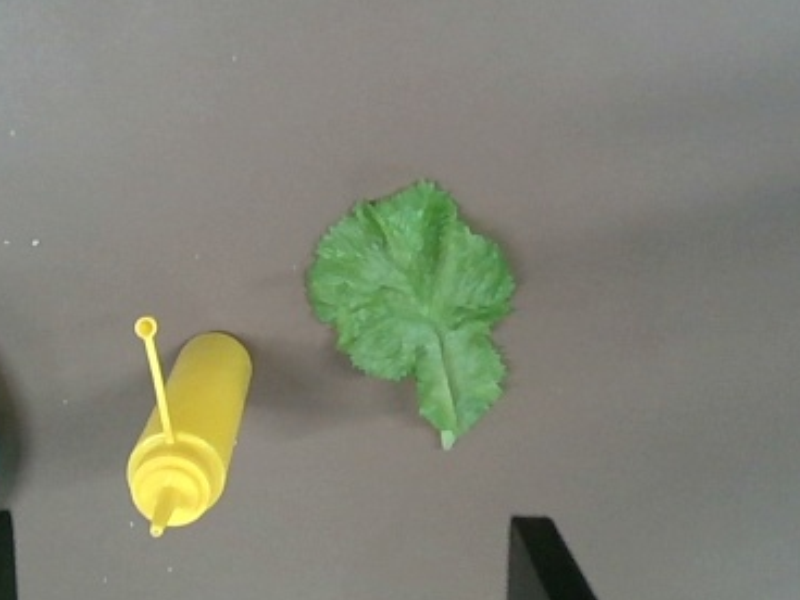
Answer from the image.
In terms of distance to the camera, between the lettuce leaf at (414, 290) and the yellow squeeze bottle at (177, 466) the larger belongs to the lettuce leaf.
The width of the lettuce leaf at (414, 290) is 14 cm.
